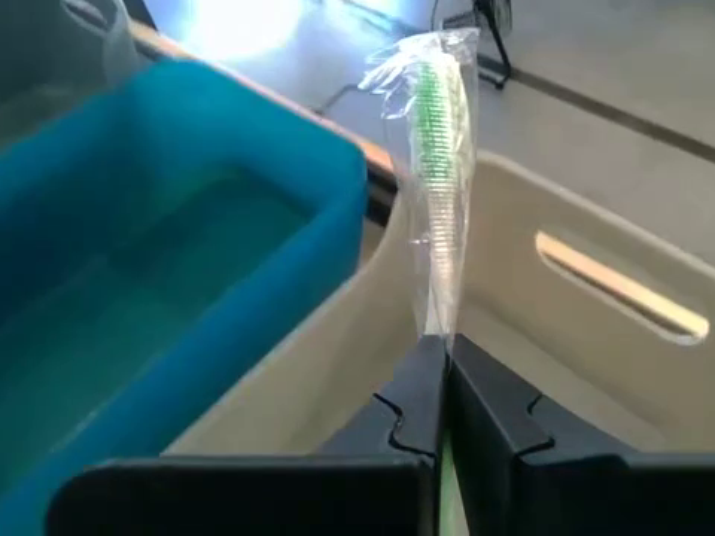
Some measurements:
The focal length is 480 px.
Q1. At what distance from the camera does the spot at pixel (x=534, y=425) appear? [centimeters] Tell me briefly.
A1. 6.2cm, roughly.

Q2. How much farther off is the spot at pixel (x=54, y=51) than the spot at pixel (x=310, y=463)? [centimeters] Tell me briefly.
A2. Around 27.5cm, I think.

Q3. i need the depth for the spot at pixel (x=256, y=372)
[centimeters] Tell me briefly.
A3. About 14.4cm.

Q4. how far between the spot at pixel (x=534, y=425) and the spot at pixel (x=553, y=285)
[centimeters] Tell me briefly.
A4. It comes to 10.8cm.

